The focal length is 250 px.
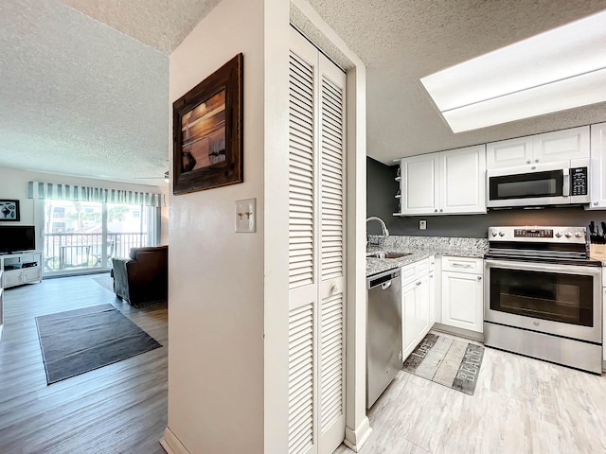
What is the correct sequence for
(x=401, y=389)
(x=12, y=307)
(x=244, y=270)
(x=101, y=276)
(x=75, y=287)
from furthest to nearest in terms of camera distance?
(x=101, y=276)
(x=75, y=287)
(x=12, y=307)
(x=401, y=389)
(x=244, y=270)

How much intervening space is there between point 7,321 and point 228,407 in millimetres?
4122

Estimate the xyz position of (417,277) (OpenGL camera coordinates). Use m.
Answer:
(1.07, -0.47, -2.37)

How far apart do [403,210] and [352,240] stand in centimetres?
231

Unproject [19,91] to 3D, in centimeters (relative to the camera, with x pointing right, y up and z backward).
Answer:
(-240, 115, -214)

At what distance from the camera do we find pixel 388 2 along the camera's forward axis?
3.49ft

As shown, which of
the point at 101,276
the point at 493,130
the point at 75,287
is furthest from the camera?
the point at 101,276

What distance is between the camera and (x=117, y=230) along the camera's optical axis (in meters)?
6.75

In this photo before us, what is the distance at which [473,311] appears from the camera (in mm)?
2652

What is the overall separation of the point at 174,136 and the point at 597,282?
3.26m

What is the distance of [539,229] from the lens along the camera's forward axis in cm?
266

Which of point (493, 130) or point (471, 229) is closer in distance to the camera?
point (493, 130)

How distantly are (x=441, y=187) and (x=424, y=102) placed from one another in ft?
4.91

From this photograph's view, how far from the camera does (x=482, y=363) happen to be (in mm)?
2219

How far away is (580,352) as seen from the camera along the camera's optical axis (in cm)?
209

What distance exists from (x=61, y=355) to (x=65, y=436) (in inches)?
50.0

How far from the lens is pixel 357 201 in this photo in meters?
1.42

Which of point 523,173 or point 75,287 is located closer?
point 523,173

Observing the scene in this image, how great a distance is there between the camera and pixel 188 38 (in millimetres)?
1229

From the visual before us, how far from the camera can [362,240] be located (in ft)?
4.81

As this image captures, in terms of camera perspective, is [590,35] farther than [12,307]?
No

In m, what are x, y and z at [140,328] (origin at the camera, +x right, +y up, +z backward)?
(-1.91, -1.20, -2.99)

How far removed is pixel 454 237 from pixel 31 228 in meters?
7.70
